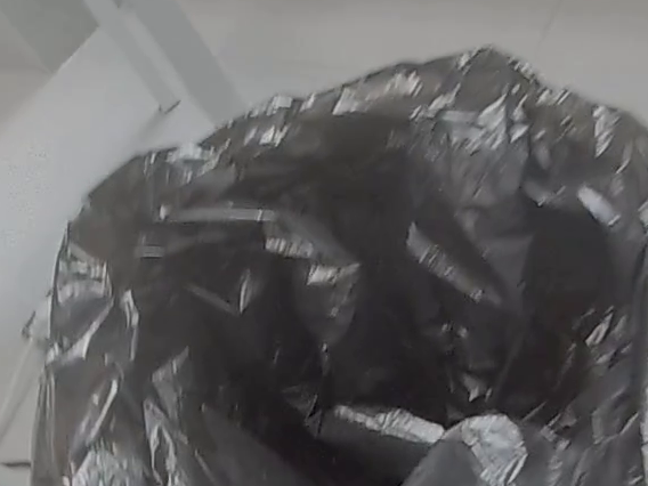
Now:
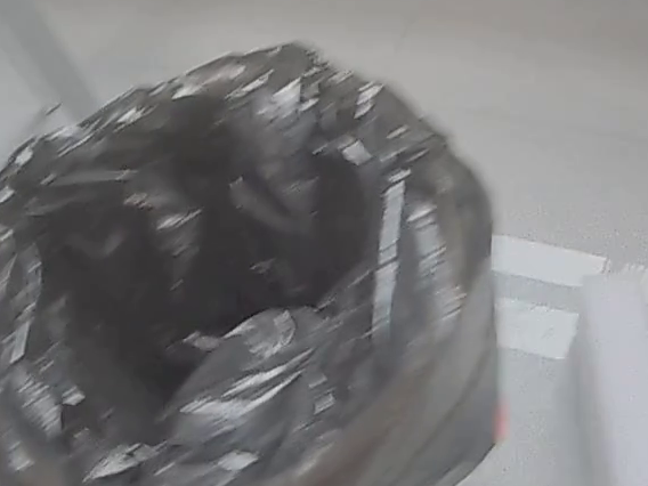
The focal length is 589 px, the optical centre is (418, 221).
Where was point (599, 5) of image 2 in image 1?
out of view
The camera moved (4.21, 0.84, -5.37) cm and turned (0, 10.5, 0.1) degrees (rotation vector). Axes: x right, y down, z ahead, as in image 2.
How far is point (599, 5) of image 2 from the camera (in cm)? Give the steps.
Same point in image 1: out of view, so can't triangulate
Depth ~ 70.6 cm
